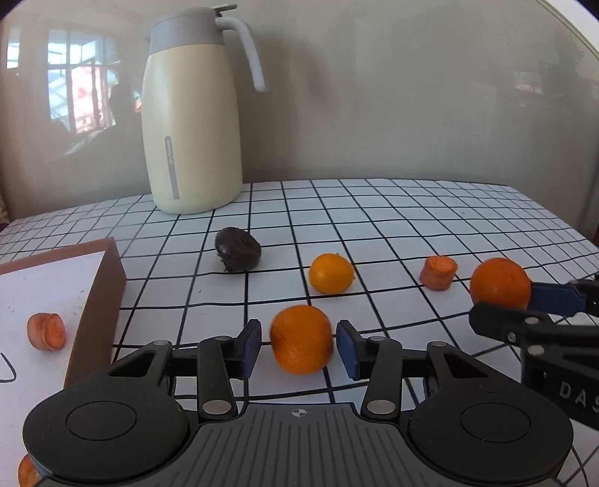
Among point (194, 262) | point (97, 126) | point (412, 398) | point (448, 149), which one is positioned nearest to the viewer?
point (412, 398)

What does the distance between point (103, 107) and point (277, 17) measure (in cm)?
33.5

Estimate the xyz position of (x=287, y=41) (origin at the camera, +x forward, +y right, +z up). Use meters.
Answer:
(0.349, -0.020, 0.348)

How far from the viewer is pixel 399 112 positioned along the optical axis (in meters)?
0.431

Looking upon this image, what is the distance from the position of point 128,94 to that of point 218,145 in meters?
0.244

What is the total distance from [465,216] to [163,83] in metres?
0.432

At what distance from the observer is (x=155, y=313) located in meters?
0.196

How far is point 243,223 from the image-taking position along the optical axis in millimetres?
320

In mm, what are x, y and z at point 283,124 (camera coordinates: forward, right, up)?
(426, -26, 221)

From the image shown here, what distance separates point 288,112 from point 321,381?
409 mm

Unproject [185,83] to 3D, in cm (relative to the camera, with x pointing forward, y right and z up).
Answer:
(25.7, -13.1, 20.1)

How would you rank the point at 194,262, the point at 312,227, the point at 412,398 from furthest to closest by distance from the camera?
the point at 312,227 > the point at 194,262 > the point at 412,398

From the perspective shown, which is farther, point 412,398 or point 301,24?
point 301,24

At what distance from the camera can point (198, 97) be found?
0.889 ft

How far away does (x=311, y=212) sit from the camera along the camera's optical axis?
34.4 centimetres

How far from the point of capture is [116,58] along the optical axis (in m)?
0.310

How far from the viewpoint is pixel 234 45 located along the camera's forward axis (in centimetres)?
34.1

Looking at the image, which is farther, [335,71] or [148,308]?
[335,71]

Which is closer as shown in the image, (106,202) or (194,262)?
(194,262)

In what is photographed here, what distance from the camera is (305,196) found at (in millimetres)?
386

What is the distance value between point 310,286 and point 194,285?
97 millimetres

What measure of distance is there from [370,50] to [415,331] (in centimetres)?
44.5

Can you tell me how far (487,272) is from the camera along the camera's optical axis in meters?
0.138
